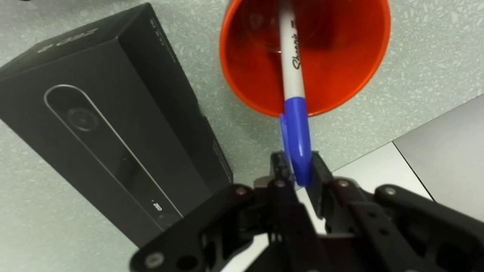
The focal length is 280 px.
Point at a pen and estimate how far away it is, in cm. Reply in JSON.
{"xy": [295, 98], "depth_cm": 16.0}
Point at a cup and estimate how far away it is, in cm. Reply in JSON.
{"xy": [343, 25], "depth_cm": 18.2}
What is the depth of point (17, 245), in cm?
41.1
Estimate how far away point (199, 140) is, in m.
0.238
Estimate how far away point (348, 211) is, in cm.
10.4
